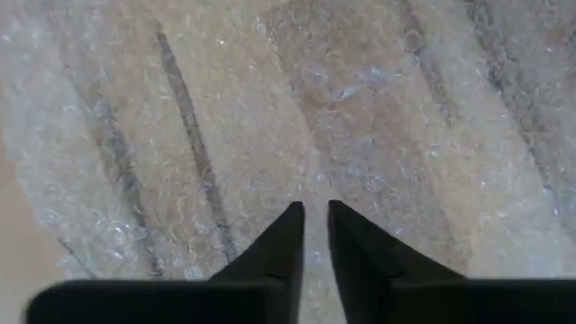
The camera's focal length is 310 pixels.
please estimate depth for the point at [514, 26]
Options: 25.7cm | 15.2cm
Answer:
15.2cm
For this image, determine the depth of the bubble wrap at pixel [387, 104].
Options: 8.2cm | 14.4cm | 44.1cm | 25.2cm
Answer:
14.4cm
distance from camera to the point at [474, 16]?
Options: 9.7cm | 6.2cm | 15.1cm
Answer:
15.1cm
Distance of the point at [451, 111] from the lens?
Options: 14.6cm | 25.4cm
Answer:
14.6cm
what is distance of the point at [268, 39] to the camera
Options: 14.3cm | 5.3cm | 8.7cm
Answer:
14.3cm
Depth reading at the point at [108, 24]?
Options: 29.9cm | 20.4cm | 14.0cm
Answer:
14.0cm
